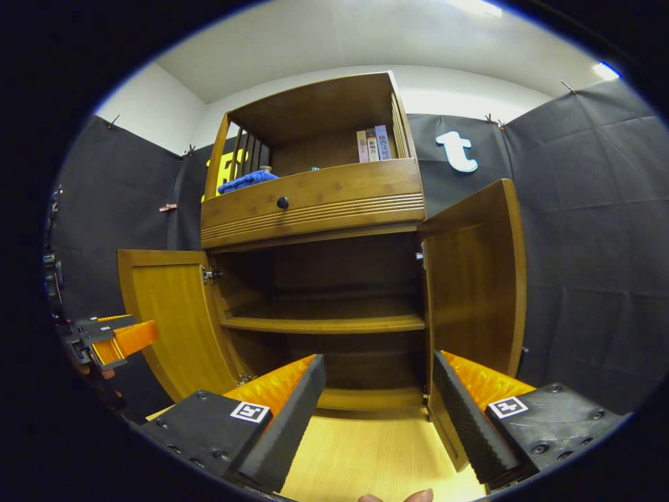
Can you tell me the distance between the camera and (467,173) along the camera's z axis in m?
0.900

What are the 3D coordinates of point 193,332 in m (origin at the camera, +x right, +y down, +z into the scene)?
(-0.367, 0.221, 0.446)

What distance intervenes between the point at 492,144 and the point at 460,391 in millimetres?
1373

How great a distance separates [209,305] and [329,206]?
433 millimetres

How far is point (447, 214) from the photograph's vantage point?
0.803 ft

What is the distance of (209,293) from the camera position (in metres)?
0.533

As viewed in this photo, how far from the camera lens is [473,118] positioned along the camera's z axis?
91.5 centimetres

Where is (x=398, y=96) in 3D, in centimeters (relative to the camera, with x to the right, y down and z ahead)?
(14.2, -46.6, 43.8)

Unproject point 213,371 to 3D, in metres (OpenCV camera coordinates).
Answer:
(-0.350, 0.360, 0.460)

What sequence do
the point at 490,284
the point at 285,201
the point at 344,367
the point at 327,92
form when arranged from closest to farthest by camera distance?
1. the point at 490,284
2. the point at 285,201
3. the point at 327,92
4. the point at 344,367

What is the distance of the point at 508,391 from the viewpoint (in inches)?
2.32

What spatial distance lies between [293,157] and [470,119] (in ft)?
3.426

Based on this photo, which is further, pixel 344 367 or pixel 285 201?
pixel 344 367

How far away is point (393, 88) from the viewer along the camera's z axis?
446 millimetres

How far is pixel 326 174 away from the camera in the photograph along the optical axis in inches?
17.32

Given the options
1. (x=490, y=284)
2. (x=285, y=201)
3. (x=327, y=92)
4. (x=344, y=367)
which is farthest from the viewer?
(x=344, y=367)

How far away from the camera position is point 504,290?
135 millimetres

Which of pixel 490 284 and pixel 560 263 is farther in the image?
pixel 560 263

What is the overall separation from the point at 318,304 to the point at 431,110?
130.9 cm

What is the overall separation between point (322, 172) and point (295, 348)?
2.611ft

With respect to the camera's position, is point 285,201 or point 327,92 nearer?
point 285,201

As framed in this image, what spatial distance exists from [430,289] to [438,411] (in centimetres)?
32.0

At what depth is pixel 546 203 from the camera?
0.655 meters
